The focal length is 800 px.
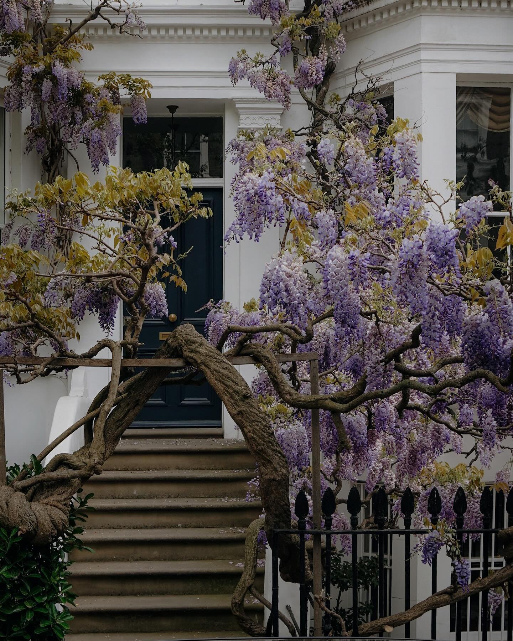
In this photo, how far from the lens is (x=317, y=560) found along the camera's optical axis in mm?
3754

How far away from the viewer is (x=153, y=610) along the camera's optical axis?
579 centimetres

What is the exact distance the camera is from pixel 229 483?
714 centimetres

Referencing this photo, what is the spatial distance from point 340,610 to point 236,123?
4746mm

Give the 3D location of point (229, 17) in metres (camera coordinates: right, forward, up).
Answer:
(-0.27, 7.93, 2.99)

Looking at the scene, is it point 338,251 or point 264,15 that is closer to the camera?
point 338,251

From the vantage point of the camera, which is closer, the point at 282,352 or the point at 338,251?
the point at 338,251

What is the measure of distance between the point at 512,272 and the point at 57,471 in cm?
216

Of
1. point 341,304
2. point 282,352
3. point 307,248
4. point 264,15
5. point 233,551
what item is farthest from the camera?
point 264,15

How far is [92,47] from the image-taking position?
767 cm

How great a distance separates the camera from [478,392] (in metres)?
4.37

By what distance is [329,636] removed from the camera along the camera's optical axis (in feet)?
12.1

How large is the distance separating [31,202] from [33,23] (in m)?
4.22

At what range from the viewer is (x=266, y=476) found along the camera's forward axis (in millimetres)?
3570

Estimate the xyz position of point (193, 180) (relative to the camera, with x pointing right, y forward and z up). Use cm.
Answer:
(-66, 853, 148)

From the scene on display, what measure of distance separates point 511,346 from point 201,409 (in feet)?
17.1

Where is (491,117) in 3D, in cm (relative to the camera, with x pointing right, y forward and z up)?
(222, 758, 192)

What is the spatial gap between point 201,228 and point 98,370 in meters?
1.87

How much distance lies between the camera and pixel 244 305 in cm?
587

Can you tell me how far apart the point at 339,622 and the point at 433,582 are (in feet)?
1.73

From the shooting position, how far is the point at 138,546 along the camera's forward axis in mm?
6426

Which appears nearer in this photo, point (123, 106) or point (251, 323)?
point (251, 323)

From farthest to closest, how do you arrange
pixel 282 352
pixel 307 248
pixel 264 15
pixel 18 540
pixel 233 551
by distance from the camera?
pixel 264 15 > pixel 233 551 > pixel 282 352 > pixel 307 248 > pixel 18 540
